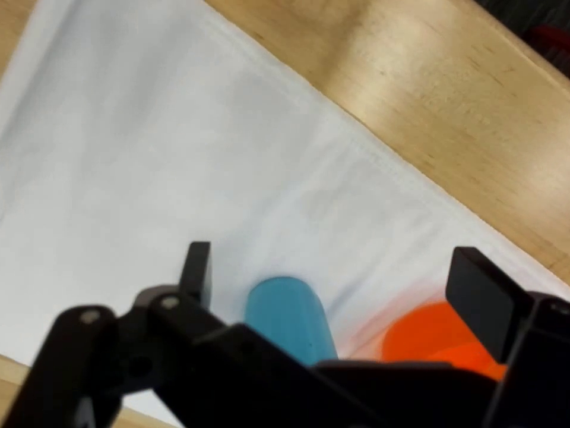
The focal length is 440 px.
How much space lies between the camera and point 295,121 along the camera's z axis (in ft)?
0.830

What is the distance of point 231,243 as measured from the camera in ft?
0.960

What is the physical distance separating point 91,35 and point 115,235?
0.124m

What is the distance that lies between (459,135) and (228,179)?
0.141 m

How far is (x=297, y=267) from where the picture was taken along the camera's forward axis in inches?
12.07

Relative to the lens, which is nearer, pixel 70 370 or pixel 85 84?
pixel 70 370

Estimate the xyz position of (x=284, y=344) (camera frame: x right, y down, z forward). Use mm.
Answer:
(0, 73, 243)

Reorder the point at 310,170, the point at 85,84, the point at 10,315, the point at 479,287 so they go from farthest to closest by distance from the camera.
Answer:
1. the point at 10,315
2. the point at 310,170
3. the point at 85,84
4. the point at 479,287

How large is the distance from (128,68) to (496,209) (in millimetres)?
243

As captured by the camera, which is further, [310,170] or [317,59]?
[310,170]

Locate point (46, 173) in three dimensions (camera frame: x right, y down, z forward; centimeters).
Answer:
(-14.6, -2.5, 25.7)

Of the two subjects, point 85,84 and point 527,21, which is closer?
point 85,84

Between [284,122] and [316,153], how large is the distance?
0.028 metres

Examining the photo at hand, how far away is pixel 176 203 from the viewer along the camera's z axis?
0.900 feet

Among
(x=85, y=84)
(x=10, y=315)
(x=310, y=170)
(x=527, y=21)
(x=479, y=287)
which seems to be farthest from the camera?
(x=527, y=21)

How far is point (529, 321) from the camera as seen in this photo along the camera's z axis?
0.108m

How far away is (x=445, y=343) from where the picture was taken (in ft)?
1.002

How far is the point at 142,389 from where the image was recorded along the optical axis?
0.111m

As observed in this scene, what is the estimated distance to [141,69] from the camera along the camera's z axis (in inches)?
9.13

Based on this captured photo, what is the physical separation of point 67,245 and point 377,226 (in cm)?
20.9

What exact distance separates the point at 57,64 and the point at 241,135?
10.6cm

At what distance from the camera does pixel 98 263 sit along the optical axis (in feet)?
0.966

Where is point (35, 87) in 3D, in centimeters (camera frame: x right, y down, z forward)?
(-13.8, -7.0, 23.1)
